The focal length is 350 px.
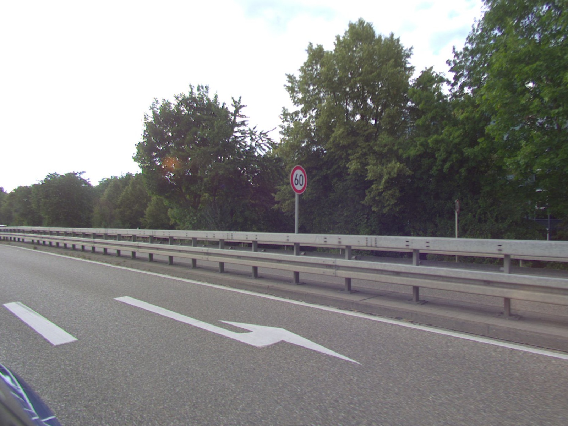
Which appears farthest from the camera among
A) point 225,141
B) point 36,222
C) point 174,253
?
point 36,222

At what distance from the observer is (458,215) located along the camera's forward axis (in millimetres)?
16597

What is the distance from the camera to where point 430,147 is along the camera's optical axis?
15213mm

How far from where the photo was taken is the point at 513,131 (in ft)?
44.2

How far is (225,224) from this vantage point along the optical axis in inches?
1099

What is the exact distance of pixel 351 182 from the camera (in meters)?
19.2

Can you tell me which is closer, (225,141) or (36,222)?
(225,141)

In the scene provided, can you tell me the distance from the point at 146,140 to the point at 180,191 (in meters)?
7.65

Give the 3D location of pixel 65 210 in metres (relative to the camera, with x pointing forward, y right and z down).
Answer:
(55.91, -33.41, -0.33)

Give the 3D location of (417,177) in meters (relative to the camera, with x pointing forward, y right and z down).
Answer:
(17.07, 6.57, -1.70)

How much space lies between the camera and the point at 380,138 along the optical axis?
694 inches

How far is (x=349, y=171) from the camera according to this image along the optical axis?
58.0 ft

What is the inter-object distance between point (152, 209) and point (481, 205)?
173 ft

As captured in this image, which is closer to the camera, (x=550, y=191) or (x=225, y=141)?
(x=550, y=191)

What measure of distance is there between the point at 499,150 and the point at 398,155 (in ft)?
14.5

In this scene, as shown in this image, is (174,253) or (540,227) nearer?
(174,253)

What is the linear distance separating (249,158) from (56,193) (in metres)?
41.5

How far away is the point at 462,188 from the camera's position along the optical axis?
56.2 ft

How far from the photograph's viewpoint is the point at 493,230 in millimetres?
15573

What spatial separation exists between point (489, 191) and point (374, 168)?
202 inches

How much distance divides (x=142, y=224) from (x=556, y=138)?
57.7 meters

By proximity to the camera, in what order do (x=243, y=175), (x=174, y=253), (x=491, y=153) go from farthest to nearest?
1. (x=243, y=175)
2. (x=491, y=153)
3. (x=174, y=253)

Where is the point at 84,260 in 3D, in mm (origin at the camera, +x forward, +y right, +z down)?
(14010, -7642, 1783)
